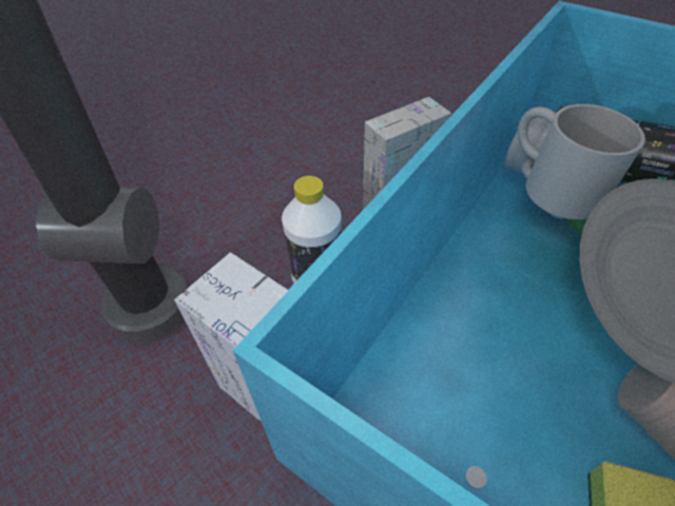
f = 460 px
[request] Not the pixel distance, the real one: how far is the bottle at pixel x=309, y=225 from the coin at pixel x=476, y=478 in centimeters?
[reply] 29 centimeters.
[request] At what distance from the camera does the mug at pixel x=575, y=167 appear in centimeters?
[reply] 42 centimeters.
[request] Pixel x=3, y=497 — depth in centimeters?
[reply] 44 centimeters.
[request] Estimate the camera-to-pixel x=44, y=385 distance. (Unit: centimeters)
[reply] 51 centimeters.
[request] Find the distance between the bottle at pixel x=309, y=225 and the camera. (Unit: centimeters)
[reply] 49 centimeters.
